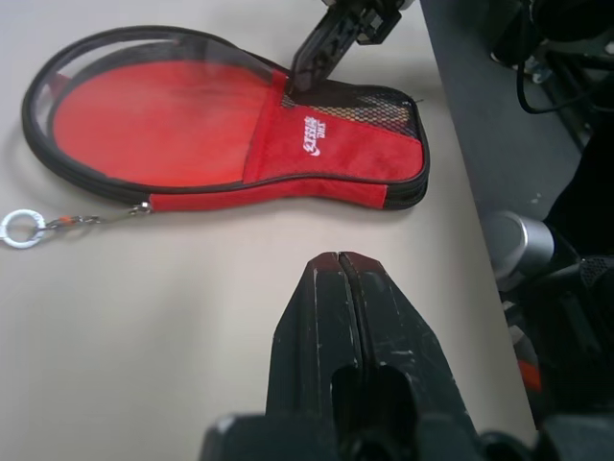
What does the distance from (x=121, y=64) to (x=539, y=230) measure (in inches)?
14.42

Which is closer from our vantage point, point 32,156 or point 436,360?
point 436,360

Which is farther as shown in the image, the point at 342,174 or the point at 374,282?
the point at 342,174

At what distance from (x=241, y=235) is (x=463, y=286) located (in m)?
0.133

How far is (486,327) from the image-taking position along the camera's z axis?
211 millimetres

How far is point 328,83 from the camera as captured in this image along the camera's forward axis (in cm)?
29.6

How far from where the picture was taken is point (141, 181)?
21.5cm

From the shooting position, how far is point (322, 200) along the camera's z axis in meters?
0.243

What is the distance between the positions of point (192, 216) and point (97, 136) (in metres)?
0.078

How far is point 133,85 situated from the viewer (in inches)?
10.22

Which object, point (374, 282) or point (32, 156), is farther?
point (32, 156)

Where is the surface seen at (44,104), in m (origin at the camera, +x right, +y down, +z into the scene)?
(-0.166, -0.081, 0.239)

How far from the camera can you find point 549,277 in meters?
0.342

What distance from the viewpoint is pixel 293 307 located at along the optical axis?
0.245ft

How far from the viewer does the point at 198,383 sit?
0.174m

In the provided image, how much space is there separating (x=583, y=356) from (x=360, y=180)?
214 millimetres

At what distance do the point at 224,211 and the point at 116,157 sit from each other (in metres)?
0.070

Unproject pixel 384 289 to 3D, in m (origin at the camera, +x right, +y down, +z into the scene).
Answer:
(0.015, 0.011, 0.075)

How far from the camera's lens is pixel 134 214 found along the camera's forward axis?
21.5 centimetres

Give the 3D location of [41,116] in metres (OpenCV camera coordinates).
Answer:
(-0.164, -0.071, 0.233)
